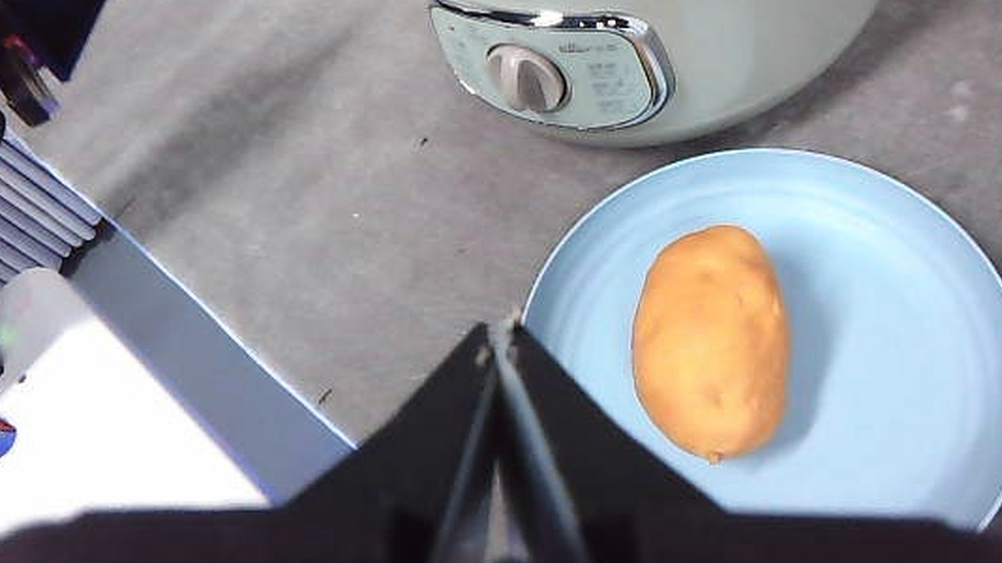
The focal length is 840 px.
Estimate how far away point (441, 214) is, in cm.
47.0
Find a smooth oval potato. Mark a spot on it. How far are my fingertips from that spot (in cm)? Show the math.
Where the fingertips would meet: pixel (498, 344), depth ~ 13.4 cm
Smooth oval potato: pixel (712, 323), depth ~ 31.9 cm
Ahead = object depth - fingertip depth = 31.9 - 13.4 = 18.5 cm
Right of the fingertips ~ 8.0 cm
Down from the fingertips ~ 2.8 cm
Total distance = sqrt(ahead**2 + right**2 + down**2) = sqrt(18.5**2 + 8.0**2 + 2.8**2) = 20.3 cm
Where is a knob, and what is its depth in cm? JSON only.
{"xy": [528, 79], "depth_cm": 38.3}
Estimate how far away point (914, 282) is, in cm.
35.9
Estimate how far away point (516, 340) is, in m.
0.122
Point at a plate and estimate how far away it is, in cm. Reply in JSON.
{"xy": [907, 419], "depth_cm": 33.4}
